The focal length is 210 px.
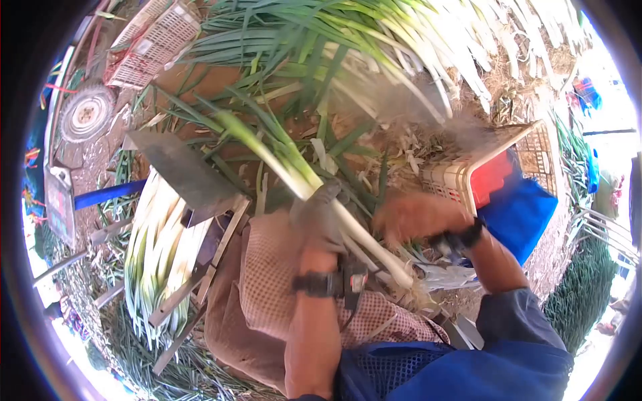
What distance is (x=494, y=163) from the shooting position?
57.3 centimetres

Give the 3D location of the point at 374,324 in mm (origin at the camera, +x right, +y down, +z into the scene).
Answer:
(70, 214, 314)

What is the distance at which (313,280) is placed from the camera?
0.253 m

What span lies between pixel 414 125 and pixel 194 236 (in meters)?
0.692

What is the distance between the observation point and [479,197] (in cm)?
54.2

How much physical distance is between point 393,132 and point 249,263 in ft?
1.778

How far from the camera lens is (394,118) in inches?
22.40

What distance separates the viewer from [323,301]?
252mm

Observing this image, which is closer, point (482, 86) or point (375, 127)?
point (482, 86)

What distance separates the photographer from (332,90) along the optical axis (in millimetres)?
610

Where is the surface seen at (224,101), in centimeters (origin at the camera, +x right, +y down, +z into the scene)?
(-40.0, -37.3, 59.8)

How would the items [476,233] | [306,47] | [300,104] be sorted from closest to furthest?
[476,233] → [306,47] → [300,104]

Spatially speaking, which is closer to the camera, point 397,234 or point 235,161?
point 397,234

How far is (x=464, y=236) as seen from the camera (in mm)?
277

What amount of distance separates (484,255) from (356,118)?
605 millimetres

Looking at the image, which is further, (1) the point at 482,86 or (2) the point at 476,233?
(1) the point at 482,86

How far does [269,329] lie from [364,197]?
0.504 metres

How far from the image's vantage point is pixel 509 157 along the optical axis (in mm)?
565

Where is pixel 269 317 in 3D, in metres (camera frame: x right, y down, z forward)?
(-0.095, 0.167, 0.255)

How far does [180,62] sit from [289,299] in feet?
3.392

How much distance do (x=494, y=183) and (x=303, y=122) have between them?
0.693 m

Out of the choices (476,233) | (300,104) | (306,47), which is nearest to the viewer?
(476,233)

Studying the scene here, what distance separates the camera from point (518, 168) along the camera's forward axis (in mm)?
551
